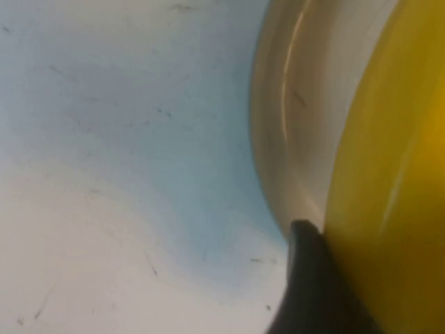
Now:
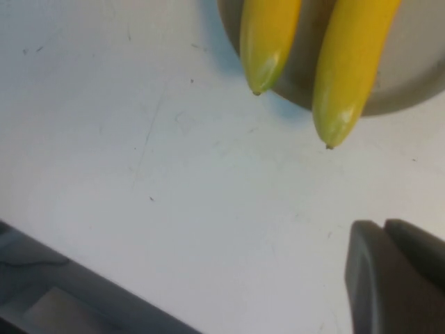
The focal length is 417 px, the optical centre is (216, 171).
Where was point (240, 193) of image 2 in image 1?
out of view
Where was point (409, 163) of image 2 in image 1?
out of view
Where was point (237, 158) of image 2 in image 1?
out of view
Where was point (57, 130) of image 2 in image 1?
out of view
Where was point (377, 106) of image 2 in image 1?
out of view
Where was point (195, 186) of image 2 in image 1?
out of view
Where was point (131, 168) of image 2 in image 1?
out of view
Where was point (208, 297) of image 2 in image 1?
out of view
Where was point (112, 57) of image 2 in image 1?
[168, 294]
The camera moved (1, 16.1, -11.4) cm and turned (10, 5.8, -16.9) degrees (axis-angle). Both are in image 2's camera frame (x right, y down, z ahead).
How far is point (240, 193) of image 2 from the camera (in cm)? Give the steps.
Same point in image 1: out of view, so can't triangulate
Depth ≈ 33.1 cm
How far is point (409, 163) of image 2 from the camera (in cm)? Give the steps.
Same point in image 1: out of view, so can't triangulate
Depth ≈ 30.6 cm
